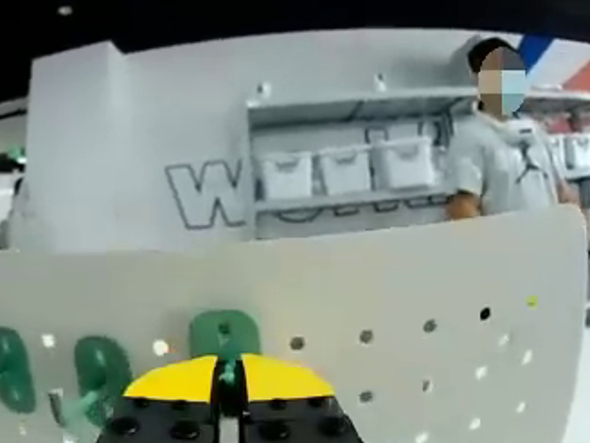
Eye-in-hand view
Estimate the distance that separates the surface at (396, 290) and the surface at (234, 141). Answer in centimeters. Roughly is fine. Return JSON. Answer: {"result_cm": 262}
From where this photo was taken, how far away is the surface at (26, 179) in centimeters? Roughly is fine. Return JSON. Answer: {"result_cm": 228}
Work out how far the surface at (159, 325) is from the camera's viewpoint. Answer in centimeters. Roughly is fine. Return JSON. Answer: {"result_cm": 14}
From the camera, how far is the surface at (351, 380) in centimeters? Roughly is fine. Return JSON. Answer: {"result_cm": 14}
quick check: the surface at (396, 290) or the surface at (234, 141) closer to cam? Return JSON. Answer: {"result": "surface at (396, 290)"}
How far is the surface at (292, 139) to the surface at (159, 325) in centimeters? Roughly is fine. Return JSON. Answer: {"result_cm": 254}
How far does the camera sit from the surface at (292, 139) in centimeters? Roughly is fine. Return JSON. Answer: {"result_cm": 260}
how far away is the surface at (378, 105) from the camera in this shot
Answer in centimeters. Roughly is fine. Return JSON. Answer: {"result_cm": 233}
